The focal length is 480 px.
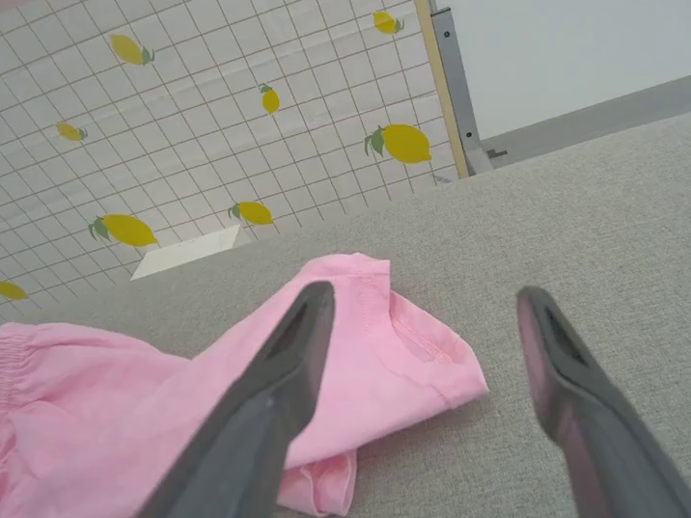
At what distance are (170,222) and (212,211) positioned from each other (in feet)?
0.301

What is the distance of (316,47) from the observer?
0.798 metres

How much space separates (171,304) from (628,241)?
343 millimetres

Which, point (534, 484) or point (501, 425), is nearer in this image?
point (534, 484)

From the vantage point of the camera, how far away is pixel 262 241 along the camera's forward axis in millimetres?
457

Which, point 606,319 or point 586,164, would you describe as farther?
point 586,164

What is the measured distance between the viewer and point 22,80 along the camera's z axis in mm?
854

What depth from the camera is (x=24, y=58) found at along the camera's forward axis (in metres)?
0.832

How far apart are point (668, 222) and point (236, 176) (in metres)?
0.799

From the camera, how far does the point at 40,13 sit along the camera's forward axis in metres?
0.790

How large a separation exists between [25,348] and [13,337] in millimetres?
11

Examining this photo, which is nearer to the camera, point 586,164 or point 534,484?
point 534,484

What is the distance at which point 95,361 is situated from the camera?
0.298 metres

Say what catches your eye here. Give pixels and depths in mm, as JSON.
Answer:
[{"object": "lemon-patterned wall", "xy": [128, 149], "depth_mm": 923}]

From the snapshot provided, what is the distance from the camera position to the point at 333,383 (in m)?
0.228

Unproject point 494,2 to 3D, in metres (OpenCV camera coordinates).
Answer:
(0.289, -0.499, 0.887)

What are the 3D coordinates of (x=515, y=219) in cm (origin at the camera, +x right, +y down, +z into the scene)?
(12.1, -2.8, 32.7)

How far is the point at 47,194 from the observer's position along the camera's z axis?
3.232ft
